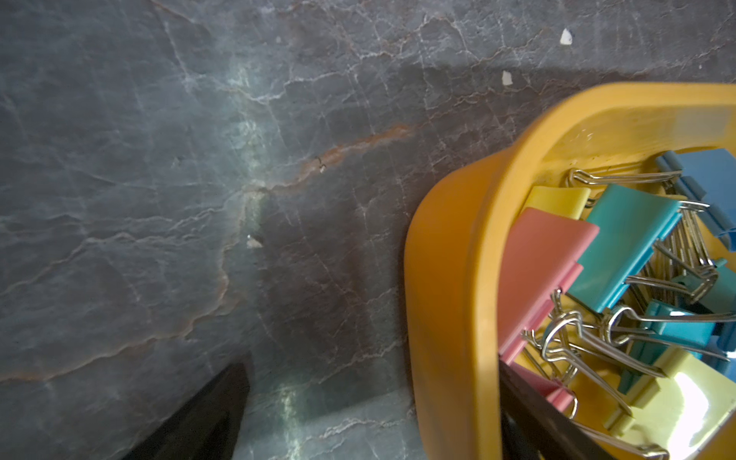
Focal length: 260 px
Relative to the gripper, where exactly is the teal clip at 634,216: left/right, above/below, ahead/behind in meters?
Right: 0.116 metres, up: 0.042 metres, forward: 0.039 metres.
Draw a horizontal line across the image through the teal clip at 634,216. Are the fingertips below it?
Yes.
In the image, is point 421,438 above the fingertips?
No.
